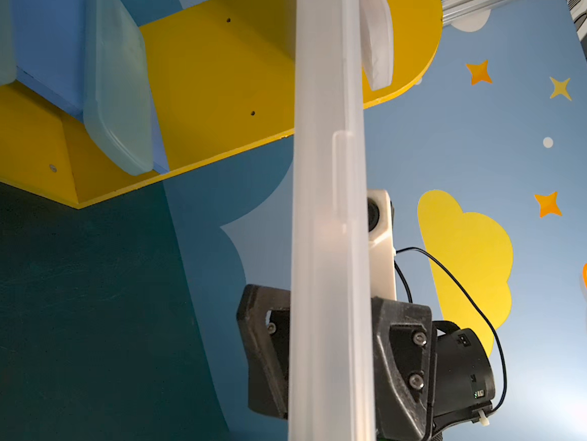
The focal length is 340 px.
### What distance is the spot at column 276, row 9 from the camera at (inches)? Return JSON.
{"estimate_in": 19.9}

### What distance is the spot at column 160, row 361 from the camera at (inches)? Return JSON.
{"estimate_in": 22.5}

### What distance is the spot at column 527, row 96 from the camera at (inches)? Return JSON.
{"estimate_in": 28.2}

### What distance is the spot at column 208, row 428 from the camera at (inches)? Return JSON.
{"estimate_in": 24.9}

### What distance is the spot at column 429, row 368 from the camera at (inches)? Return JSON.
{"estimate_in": 6.4}

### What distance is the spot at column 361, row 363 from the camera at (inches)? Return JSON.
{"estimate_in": 2.9}

